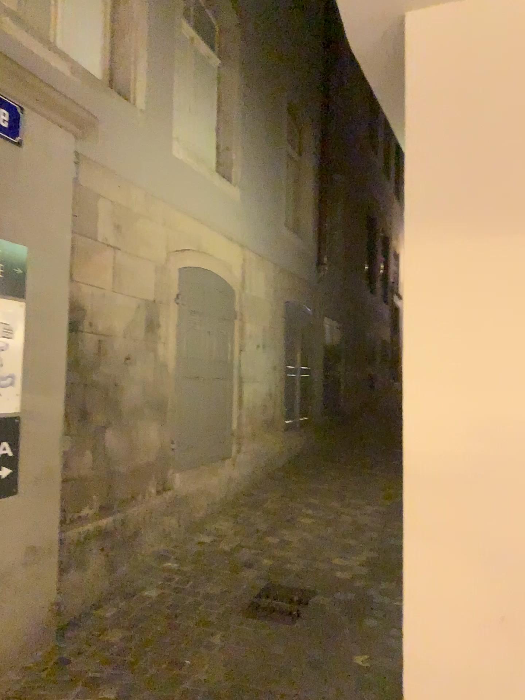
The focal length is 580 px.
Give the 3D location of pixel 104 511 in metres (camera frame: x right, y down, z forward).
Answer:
(-1.02, 1.10, 3.80)

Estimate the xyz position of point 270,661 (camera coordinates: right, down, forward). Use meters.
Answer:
(0.05, 1.66, 3.03)

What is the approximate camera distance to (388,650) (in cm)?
307

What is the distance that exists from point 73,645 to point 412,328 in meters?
2.53

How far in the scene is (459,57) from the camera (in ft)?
7.62

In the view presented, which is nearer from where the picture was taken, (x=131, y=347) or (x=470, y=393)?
(x=470, y=393)

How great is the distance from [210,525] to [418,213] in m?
3.51

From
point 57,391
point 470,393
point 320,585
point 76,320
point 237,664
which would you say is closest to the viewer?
point 470,393

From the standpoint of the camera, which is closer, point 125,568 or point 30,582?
point 30,582

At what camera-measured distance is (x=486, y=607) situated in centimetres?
214

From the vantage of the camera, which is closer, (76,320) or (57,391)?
(57,391)

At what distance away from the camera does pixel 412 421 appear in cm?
229

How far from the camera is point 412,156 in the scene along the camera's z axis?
95.6 inches

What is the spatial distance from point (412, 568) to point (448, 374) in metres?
0.76

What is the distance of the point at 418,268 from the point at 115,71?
296cm

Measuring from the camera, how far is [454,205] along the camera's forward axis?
2291 millimetres

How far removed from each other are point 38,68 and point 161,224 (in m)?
1.62

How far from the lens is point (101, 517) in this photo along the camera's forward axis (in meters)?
3.77

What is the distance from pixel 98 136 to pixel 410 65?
2126 mm

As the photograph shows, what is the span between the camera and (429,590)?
87.1 inches

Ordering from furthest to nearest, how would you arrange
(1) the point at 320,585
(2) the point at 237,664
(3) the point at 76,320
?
(1) the point at 320,585 > (3) the point at 76,320 > (2) the point at 237,664

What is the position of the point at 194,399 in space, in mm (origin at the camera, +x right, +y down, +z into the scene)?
(-572, 483, 4969)

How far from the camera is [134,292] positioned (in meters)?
4.14
